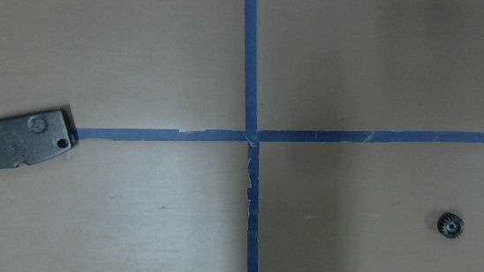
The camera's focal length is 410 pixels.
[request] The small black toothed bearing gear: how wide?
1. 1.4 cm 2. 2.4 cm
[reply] 2.
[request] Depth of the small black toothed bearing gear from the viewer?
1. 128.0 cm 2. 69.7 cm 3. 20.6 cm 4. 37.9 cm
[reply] 4.
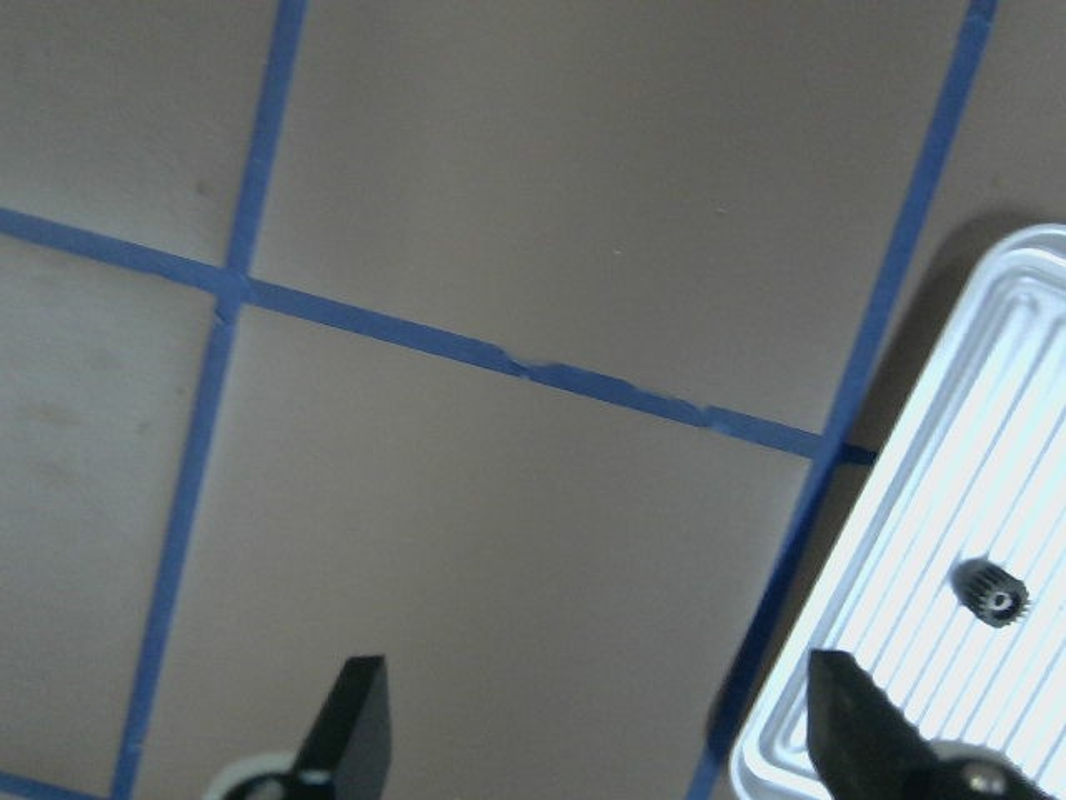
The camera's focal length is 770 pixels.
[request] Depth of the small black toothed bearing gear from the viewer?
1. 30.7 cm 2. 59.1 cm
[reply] 1.
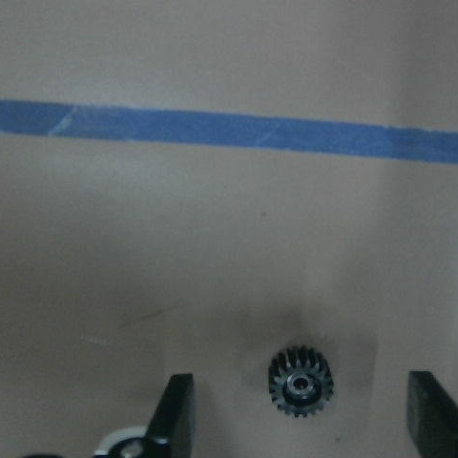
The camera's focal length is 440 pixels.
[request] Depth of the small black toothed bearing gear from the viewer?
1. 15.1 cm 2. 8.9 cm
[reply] 1.
